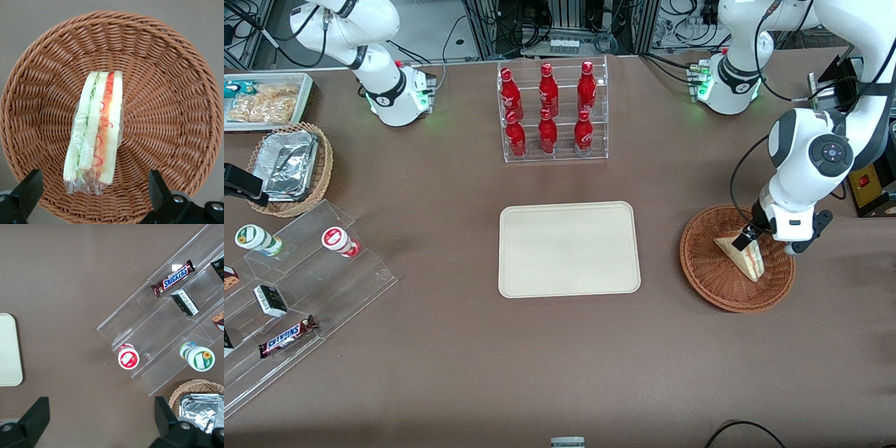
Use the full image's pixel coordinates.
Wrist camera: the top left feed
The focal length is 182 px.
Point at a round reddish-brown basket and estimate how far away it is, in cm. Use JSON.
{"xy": [170, 116], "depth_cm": 27.4}
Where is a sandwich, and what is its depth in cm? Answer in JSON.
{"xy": [95, 130], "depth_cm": 19.3}
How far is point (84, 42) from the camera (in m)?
0.245
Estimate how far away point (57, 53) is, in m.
0.241
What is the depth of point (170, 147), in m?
0.281
